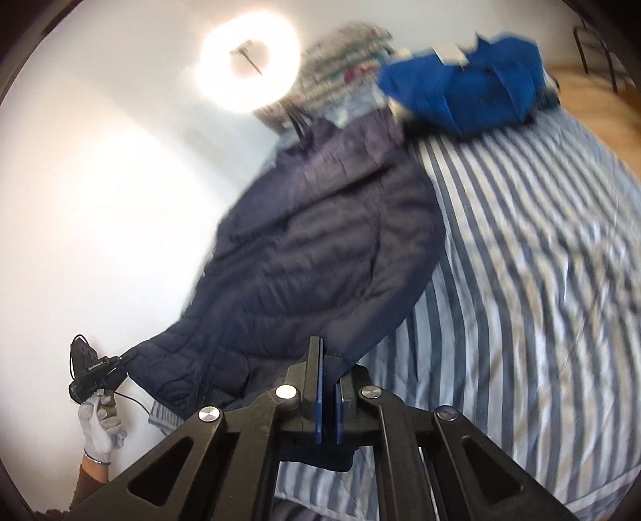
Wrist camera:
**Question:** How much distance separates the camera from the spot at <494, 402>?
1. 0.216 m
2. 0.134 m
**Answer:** 2

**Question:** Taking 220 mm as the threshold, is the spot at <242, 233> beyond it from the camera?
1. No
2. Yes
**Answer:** 2

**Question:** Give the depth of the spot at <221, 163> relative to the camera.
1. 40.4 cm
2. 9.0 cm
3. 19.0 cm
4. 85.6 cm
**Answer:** 4

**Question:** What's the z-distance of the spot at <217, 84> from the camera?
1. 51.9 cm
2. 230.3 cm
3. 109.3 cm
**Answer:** 1

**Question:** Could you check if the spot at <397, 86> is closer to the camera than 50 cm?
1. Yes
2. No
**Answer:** 1

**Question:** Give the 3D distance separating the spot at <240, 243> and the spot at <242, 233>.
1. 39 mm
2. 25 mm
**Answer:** 2

